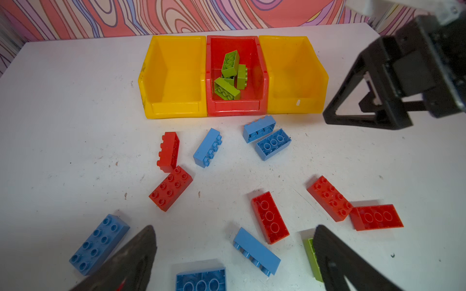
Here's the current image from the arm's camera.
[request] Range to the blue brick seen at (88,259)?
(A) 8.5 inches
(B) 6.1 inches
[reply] (A)
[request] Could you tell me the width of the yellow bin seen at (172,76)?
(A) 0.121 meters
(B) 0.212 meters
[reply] (A)
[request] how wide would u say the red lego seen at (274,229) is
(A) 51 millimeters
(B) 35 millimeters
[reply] (B)
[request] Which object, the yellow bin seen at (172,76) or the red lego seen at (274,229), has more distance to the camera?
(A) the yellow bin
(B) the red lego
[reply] (A)
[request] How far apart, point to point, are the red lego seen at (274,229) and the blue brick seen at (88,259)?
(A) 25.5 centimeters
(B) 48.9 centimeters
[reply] (A)
